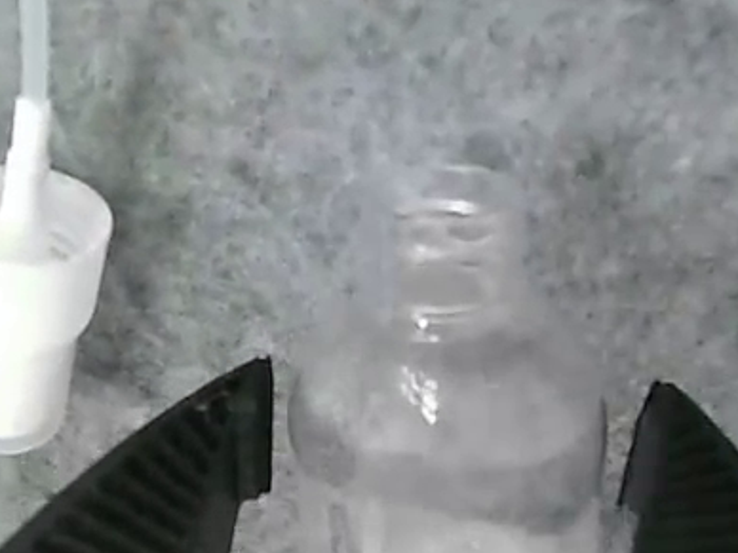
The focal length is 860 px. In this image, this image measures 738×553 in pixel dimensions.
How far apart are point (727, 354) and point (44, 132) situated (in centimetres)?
10.5

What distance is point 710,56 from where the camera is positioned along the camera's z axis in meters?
0.11

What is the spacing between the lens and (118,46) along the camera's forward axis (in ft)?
0.39

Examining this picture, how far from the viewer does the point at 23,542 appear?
0.299 feet

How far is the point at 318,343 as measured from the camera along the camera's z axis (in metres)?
0.14

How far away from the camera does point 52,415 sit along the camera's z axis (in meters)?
0.14

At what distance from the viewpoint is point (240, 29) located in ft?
0.38

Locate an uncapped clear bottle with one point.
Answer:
(457, 460)

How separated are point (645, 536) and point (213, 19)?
0.276 feet

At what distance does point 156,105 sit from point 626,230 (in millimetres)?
71

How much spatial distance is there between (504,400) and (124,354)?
0.06m

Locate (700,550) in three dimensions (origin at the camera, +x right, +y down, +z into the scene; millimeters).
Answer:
(35, 29, 93)

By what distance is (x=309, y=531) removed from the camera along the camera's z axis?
15.6 cm

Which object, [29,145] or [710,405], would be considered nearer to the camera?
[29,145]

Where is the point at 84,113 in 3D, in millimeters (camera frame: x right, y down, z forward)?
(-41, -24, 124)

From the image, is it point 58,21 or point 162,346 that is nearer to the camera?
point 58,21

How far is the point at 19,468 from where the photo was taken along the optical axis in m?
0.16
